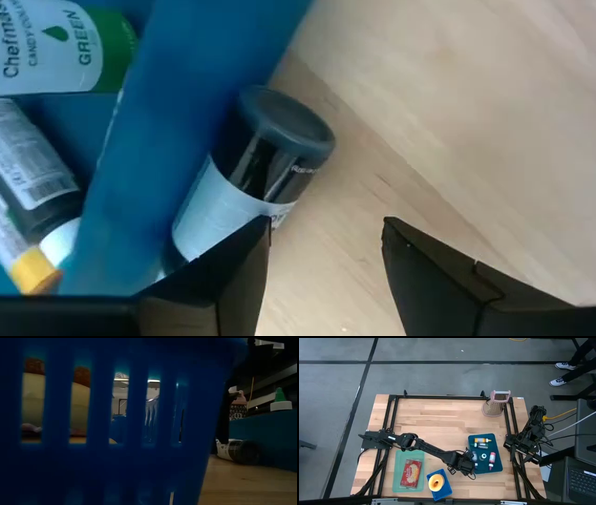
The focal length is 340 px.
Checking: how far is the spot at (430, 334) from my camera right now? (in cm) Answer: ~7.5 cm
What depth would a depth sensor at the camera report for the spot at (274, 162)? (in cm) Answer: ~10.3 cm
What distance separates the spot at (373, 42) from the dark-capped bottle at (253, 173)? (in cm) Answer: ~5.8 cm
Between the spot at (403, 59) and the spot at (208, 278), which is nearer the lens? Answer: The spot at (208, 278)
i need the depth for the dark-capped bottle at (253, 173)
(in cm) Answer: ~10.5 cm
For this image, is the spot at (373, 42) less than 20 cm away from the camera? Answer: Yes
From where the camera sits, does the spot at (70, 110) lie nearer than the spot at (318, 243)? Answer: No
